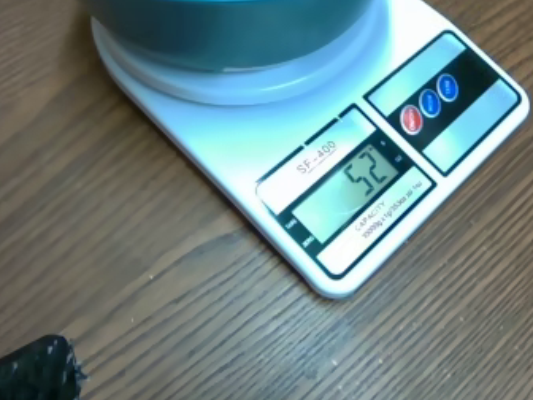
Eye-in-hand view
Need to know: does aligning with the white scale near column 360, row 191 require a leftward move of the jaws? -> No.
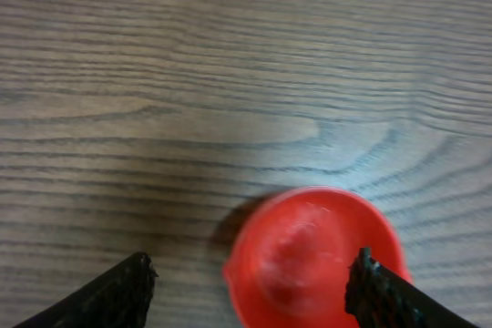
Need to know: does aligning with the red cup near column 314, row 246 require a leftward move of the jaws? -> No.
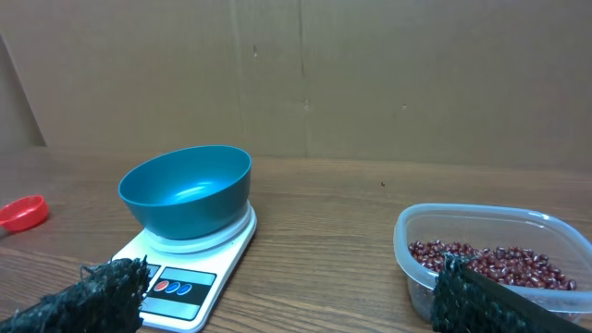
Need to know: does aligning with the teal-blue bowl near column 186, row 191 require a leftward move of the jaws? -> Yes.
